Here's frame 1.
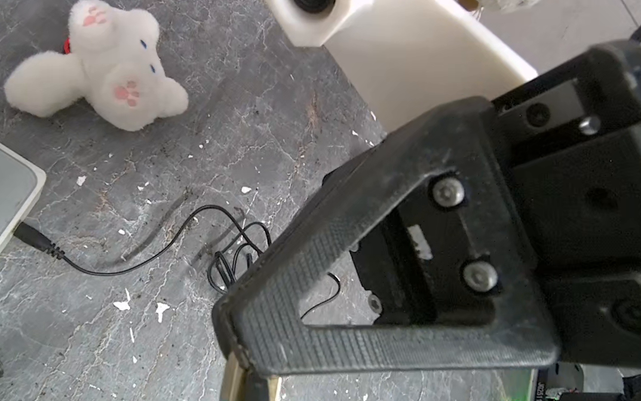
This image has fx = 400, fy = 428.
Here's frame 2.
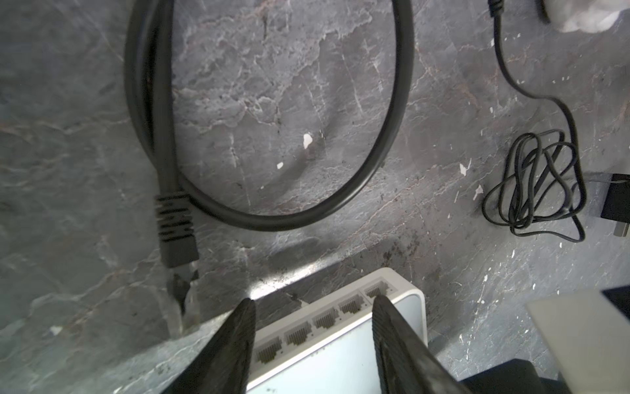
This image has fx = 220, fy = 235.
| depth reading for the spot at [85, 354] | 8.2 centimeters. |
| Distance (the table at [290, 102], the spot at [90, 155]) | 7.2 centimeters. |
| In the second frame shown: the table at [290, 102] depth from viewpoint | 9.5 centimeters. |
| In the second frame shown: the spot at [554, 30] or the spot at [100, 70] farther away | The spot at [554, 30]. |
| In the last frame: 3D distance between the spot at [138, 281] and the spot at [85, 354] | 3.0 centimeters. |
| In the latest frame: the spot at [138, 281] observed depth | 8.4 centimeters. |
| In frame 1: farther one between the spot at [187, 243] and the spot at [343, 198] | The spot at [187, 243]. |
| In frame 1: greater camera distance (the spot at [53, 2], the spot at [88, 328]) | The spot at [53, 2]. |
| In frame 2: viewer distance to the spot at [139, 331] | 8.7 centimeters. |
